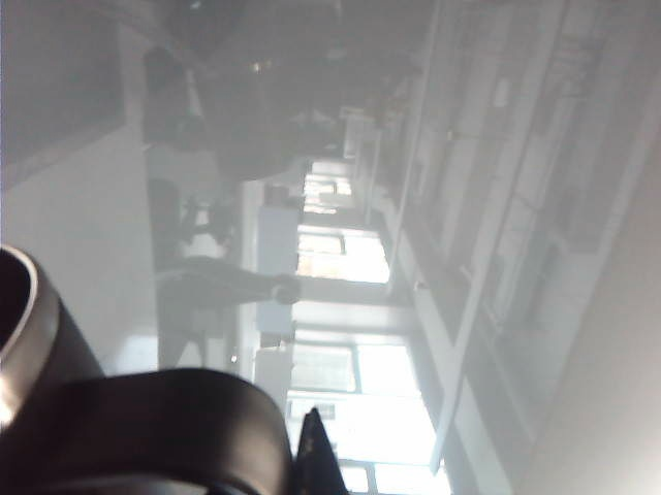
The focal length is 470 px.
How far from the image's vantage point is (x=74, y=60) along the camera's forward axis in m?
0.281

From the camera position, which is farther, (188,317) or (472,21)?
(188,317)

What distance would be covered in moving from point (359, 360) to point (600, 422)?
269 mm

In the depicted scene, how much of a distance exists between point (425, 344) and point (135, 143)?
27.3cm

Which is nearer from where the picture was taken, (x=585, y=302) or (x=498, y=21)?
(x=498, y=21)

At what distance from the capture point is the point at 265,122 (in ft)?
1.001

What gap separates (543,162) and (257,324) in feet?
0.818

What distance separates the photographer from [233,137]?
0.307 meters

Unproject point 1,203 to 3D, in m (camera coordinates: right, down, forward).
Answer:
(-0.224, -0.028, 0.315)

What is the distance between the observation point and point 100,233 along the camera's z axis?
1.083 ft

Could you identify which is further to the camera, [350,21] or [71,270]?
[71,270]

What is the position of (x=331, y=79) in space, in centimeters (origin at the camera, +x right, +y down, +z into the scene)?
(-0.3, -10.5, 29.7)

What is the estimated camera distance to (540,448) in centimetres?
48.6

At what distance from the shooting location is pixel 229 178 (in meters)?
0.318

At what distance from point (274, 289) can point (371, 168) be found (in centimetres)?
12.0

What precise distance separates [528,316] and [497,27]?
9.24 inches

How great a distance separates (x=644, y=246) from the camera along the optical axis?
0.381 metres

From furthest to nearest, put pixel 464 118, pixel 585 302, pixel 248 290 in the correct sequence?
pixel 585 302 → pixel 248 290 → pixel 464 118

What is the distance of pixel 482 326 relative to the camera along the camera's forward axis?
0.404 meters

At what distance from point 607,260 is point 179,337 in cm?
35.3

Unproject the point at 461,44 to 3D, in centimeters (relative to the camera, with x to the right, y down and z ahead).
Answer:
(7.8, -12.6, 29.5)

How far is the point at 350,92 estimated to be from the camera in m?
0.302

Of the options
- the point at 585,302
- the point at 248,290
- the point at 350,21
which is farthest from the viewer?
the point at 585,302
